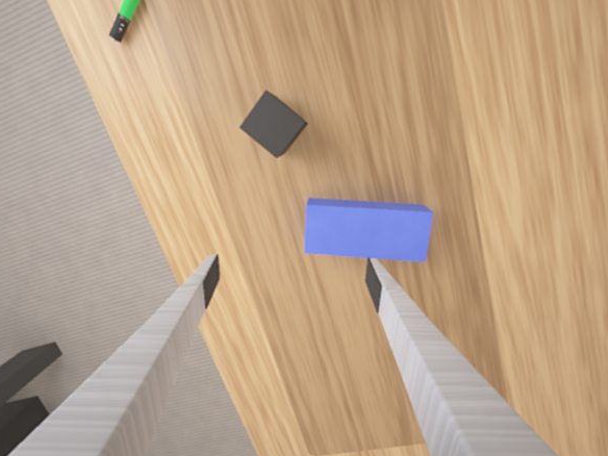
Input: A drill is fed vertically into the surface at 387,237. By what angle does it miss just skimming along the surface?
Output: 90°.
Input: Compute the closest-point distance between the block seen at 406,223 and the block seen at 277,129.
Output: 4.8 cm.
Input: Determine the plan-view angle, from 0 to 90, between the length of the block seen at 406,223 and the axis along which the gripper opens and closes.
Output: 1°.
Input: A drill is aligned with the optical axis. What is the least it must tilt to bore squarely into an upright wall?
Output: 72°.
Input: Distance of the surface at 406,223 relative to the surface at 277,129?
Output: 13.6 cm.
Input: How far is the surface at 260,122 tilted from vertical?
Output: 90°.
